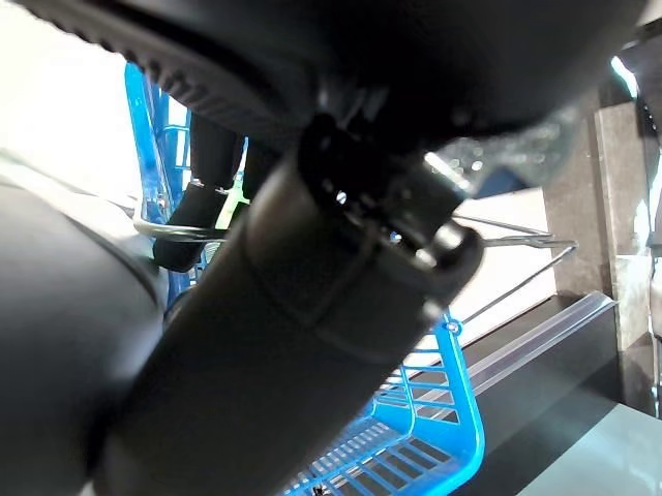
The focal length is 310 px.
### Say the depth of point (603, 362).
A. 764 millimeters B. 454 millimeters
A

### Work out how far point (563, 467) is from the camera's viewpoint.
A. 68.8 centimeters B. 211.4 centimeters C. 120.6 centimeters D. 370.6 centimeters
A

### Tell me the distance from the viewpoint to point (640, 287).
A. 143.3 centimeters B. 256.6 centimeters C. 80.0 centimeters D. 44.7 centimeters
C

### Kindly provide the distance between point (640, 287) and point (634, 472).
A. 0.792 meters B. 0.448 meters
B

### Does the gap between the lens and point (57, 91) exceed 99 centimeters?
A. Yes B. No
B

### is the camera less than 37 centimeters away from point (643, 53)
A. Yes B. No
B

